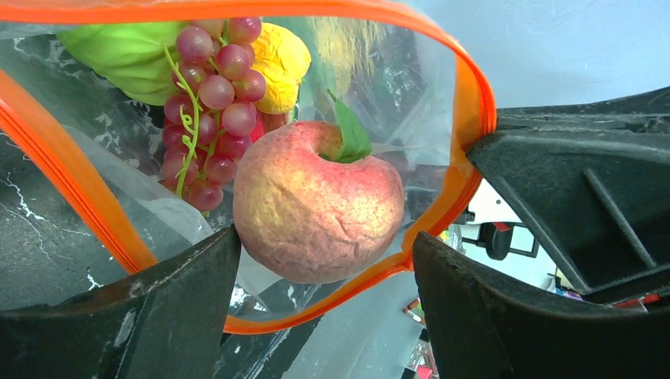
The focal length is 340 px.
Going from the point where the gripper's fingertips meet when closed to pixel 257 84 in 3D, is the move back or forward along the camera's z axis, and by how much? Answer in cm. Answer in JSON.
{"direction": "forward", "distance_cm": 4.7}

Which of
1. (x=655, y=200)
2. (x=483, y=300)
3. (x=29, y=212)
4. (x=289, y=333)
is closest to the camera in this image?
(x=483, y=300)

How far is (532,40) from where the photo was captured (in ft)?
1.814

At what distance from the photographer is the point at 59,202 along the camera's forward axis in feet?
0.737

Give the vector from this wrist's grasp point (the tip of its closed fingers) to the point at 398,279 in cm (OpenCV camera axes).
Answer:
(14.1, 15.5, 53.2)

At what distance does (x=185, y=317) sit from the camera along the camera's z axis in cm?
9.4

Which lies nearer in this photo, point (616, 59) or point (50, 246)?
point (50, 246)

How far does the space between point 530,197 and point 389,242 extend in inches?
1.94

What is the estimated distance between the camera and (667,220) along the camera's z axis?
11.7 centimetres

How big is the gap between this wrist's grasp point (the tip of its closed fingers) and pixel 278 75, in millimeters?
123

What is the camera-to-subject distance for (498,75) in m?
0.619

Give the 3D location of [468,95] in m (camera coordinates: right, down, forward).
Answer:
(0.039, -0.027, 0.095)

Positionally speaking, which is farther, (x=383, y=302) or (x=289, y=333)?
(x=383, y=302)

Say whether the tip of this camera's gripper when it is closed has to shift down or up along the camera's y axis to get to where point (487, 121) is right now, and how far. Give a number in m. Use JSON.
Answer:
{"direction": "up", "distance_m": 0.040}

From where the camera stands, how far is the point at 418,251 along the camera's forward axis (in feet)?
0.444

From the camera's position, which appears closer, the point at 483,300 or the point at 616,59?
the point at 483,300

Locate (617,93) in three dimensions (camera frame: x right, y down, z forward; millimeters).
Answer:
(465, -160, 543)

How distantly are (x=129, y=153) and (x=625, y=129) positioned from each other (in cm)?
28.5

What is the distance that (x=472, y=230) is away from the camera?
2.023 m

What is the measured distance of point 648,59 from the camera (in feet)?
1.626

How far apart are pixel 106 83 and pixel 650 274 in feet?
1.031

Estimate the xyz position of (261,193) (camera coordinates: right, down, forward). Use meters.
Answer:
(-0.022, 0.000, 0.115)

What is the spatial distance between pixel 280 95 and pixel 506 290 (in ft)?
0.616

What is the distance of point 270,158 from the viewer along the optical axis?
0.116 metres

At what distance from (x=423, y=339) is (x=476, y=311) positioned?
2.798 ft

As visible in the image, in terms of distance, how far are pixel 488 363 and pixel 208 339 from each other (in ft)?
0.276

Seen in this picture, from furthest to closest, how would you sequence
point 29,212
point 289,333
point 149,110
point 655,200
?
point 289,333 → point 149,110 → point 29,212 → point 655,200
